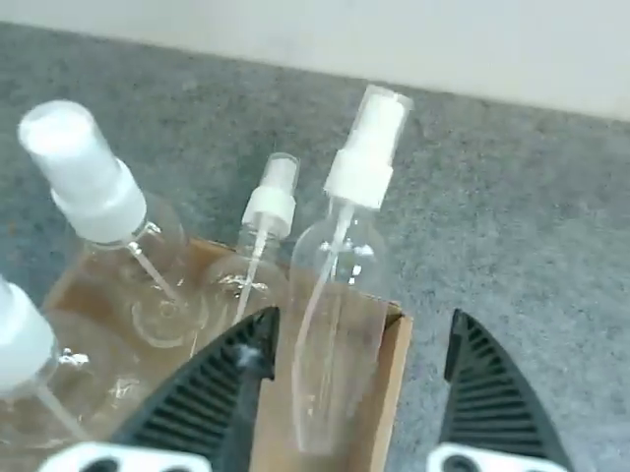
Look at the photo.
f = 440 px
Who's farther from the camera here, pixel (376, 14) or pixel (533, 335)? pixel (376, 14)
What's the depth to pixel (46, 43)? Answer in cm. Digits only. 31.1
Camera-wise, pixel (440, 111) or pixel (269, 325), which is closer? pixel (269, 325)
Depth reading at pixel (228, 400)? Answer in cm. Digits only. 8.9
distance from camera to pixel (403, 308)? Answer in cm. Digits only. 24.7
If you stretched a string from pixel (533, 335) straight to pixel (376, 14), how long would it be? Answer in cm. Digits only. 22.1
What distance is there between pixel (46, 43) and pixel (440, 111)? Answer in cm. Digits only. 28.2
